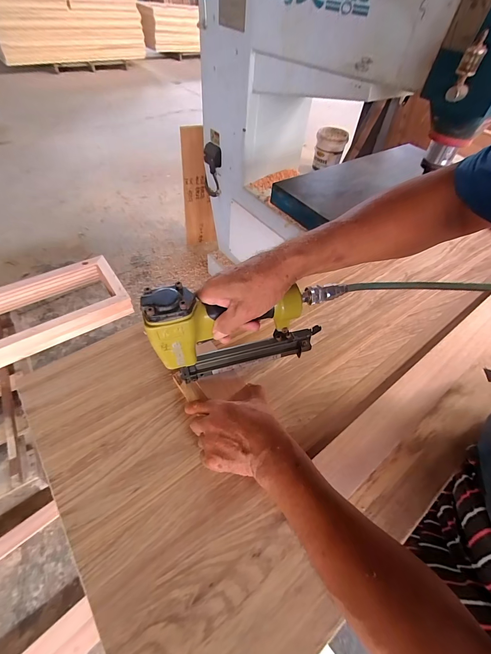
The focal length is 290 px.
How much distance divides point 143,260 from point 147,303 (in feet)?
5.705

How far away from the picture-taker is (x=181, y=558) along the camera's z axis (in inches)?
13.27

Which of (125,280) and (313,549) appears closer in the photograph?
(313,549)

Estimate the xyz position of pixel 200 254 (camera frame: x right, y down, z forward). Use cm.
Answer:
(-31.3, -50.4, 200.5)

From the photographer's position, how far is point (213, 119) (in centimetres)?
133.6

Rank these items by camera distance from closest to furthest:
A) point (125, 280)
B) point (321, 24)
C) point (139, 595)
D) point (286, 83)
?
point (139, 595)
point (321, 24)
point (286, 83)
point (125, 280)

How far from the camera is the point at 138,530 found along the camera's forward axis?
349 mm

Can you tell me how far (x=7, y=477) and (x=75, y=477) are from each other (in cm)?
94.7

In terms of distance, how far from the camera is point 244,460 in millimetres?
341

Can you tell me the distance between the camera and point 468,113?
2.385 feet

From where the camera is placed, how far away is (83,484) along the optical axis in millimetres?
373

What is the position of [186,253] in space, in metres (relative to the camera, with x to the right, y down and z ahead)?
(-0.412, -0.514, 2.017)

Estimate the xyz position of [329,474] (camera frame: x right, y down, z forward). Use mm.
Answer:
(112, 197, 386)

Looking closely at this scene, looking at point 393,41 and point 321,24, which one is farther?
point 321,24

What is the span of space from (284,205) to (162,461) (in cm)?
84.8

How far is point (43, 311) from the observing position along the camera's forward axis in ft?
5.272

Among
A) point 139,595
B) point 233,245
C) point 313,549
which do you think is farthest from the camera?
point 233,245

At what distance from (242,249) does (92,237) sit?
43.49 inches

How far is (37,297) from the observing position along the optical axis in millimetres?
1472

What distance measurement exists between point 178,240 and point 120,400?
6.088 ft

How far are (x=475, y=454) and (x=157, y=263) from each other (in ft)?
6.090

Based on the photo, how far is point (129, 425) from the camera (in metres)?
0.421

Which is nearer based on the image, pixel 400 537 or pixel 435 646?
pixel 435 646
